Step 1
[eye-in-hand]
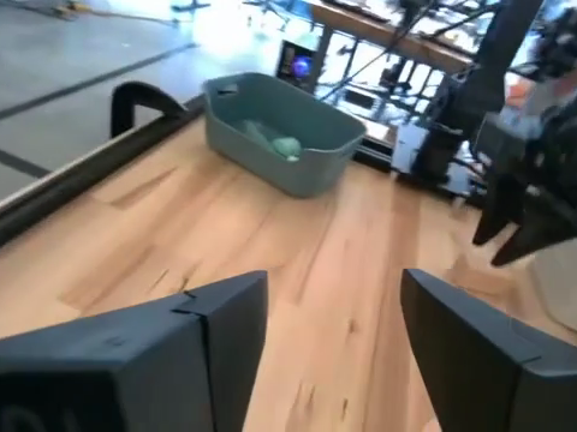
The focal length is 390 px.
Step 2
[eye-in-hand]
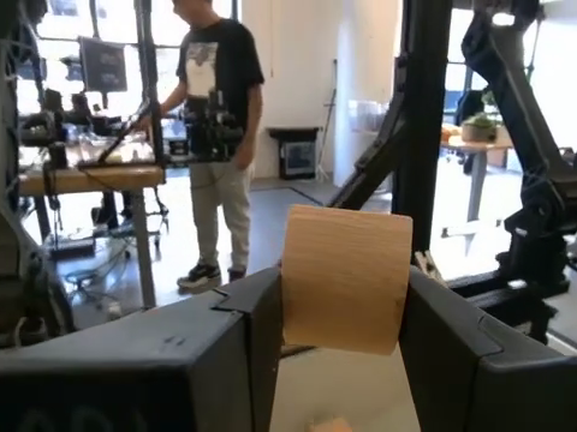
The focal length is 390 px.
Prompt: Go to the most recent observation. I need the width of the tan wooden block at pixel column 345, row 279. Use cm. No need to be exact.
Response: 3 cm

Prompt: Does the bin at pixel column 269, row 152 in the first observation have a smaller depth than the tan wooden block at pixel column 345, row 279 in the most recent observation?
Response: Nope

